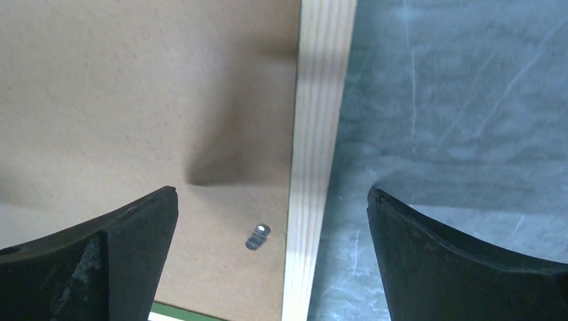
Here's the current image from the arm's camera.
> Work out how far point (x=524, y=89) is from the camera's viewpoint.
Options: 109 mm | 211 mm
109 mm
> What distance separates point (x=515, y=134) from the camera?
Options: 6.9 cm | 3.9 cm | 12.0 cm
12.0 cm
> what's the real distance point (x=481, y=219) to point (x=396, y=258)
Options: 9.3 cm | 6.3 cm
6.3 cm
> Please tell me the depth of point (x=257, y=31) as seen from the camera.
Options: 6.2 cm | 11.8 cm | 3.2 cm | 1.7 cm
11.8 cm
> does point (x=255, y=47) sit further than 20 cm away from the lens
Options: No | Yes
No
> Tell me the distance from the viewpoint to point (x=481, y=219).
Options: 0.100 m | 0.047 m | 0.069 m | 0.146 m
0.146 m
